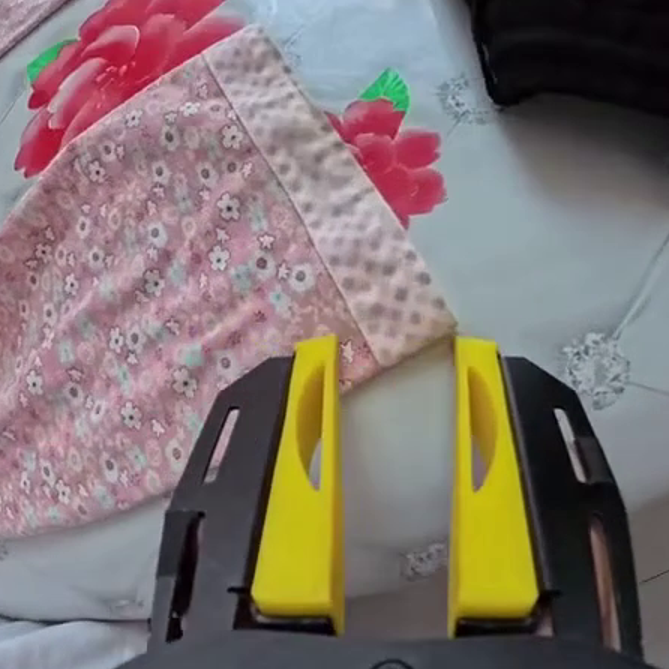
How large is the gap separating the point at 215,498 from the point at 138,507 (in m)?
0.135

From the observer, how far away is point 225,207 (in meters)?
0.178

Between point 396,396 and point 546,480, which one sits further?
point 396,396

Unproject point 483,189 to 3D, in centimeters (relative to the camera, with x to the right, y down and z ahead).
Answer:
(6.0, -6.0, 16.1)

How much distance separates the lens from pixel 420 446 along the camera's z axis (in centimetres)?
15.3

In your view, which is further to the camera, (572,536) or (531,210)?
(531,210)

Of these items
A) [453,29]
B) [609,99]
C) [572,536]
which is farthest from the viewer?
[453,29]

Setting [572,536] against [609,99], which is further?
[609,99]

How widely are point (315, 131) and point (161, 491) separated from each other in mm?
173

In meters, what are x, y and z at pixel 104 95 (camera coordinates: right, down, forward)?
(-0.146, -0.149, 0.220)

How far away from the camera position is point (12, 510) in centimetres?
19.6

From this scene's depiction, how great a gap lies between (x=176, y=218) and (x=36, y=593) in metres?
0.245

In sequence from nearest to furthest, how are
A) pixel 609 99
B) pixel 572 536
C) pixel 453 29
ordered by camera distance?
pixel 572 536
pixel 609 99
pixel 453 29

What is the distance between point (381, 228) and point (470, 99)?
7.6cm

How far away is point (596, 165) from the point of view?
151 millimetres

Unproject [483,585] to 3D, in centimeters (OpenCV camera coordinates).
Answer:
(2.3, 4.0, 5.7)

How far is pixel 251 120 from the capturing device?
0.589ft

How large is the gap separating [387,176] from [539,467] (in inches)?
5.31

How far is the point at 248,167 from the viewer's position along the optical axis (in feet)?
0.581

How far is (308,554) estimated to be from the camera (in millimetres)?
66

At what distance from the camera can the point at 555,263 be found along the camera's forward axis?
151 millimetres

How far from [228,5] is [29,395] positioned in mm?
247

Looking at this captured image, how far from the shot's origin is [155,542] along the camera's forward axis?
17.9cm
